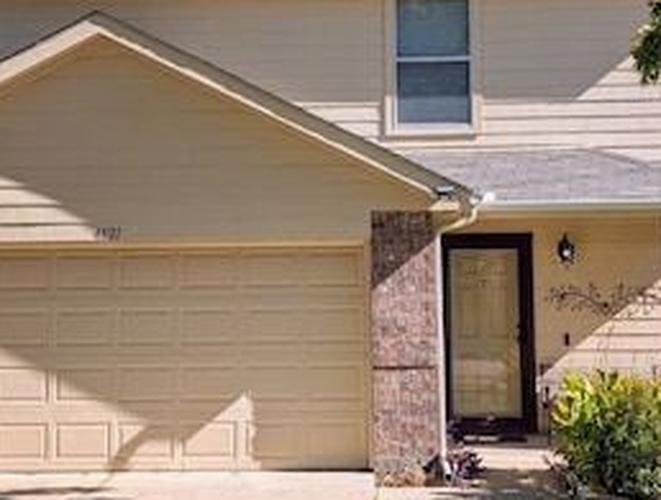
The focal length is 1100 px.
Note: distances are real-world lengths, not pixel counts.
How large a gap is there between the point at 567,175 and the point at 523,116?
140 centimetres

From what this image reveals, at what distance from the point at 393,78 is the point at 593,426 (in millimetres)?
5858

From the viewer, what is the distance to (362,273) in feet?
38.5

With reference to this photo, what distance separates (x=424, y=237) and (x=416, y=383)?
1.50 metres

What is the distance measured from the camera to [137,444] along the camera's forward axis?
38.5 ft

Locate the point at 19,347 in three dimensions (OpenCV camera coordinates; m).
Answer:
(-3.33, 1.04, 11.81)

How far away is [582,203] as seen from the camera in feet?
39.8

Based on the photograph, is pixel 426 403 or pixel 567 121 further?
pixel 567 121

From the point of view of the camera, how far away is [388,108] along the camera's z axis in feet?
46.2

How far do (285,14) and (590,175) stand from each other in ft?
14.6

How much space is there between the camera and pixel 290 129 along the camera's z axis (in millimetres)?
11256

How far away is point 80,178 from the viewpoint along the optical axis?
1148 centimetres

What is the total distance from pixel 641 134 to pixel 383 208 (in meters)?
4.50

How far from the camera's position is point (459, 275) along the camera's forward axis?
13866 mm

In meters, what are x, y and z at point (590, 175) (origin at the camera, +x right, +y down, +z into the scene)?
(3.09, -0.89, 12.96)

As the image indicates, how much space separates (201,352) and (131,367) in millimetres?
757

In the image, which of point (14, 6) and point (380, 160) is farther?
point (14, 6)

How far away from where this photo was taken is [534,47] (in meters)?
14.0

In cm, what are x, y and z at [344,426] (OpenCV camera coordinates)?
(15, 187, 1165)

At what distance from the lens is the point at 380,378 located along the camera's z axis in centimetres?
1124

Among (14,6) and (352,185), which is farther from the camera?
(14,6)
